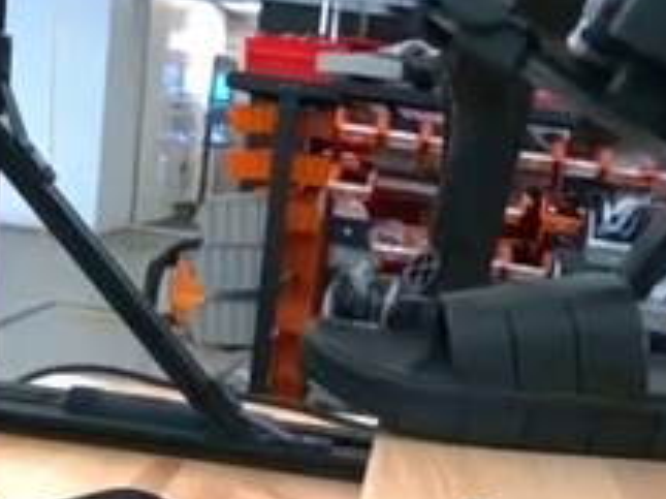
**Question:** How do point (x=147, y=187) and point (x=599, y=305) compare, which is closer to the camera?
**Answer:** Point (x=599, y=305).

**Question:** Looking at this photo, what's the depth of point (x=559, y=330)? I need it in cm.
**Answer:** Roughly 36cm.

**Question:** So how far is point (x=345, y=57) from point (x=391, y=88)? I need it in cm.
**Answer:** Roughly 17cm.

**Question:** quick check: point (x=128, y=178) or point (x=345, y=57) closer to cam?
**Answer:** Point (x=345, y=57).

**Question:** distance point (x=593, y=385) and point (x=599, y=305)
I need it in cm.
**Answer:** Roughly 3cm.

